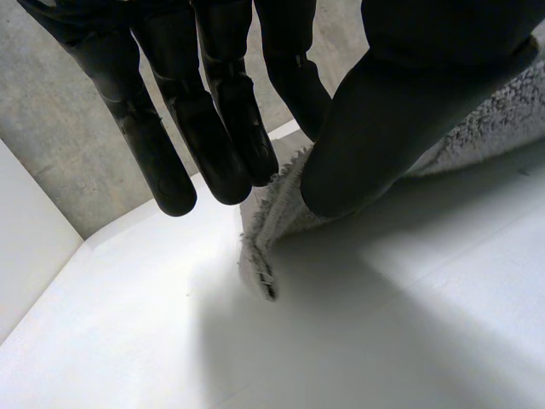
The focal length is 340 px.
I need to know: is the point at (0, 122) over 10 inches from the camera?
Yep.

How far does the point at (107, 198) lie from the point of view of this shot? A rough figure will do. Write numbers in words.
Twenty-four inches.

What depth does the camera see the point at (100, 169) at? A rough figure will do. Write numbers in words.
Twenty-four inches.

